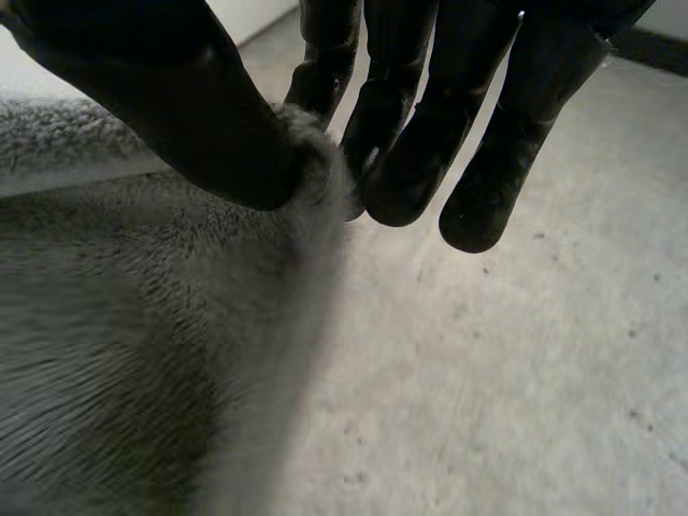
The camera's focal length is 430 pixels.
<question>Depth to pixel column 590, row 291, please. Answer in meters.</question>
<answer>0.691 meters</answer>
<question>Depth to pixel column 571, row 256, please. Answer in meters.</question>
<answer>0.733 meters</answer>
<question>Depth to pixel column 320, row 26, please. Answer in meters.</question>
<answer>0.137 meters</answer>
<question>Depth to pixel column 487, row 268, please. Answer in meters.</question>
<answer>0.712 meters</answer>
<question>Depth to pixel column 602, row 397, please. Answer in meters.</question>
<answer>0.591 meters</answer>
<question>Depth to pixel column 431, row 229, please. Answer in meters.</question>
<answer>0.753 meters</answer>
